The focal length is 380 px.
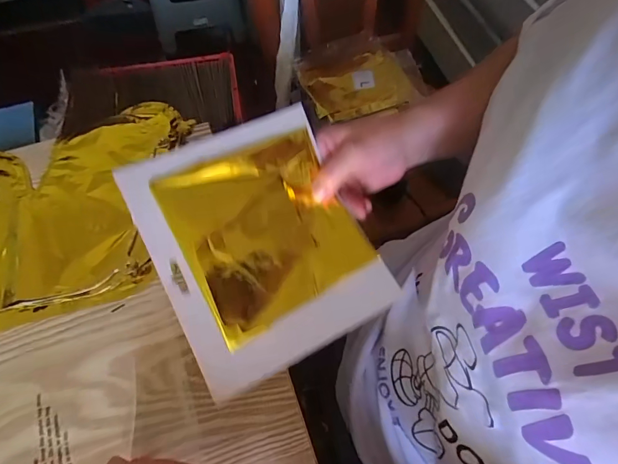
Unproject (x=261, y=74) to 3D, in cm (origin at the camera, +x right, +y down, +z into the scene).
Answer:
(-19.8, -66.1, 159.7)

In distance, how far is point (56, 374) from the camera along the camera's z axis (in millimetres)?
329

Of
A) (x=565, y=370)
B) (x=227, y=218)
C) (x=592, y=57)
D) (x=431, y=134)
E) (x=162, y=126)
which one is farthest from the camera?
(x=162, y=126)

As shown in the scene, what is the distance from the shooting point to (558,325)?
7.75 inches

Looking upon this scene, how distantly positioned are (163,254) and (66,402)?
156 mm

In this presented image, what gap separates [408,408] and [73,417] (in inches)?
11.30

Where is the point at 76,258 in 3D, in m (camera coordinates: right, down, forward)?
(-0.231, 0.027, 0.378)

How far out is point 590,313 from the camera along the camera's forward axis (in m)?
0.19

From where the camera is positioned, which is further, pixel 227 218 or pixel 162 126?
pixel 162 126

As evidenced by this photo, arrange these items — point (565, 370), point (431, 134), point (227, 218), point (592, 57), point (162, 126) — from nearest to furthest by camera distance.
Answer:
point (565, 370), point (592, 57), point (227, 218), point (431, 134), point (162, 126)

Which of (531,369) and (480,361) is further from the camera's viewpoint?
(480,361)

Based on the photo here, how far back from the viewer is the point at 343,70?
0.88 meters

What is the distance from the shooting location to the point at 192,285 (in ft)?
0.96

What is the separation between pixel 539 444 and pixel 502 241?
0.11 metres

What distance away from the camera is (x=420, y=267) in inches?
14.37

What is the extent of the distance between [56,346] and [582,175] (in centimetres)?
41.8

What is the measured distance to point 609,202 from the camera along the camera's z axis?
191 mm

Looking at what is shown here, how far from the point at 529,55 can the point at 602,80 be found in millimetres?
144

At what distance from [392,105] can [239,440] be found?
734mm

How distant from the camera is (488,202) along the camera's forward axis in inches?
9.46

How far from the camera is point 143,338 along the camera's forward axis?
341 millimetres

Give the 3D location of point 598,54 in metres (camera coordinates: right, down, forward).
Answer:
(0.156, -0.096, 0.205)

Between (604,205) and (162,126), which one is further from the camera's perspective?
(162,126)
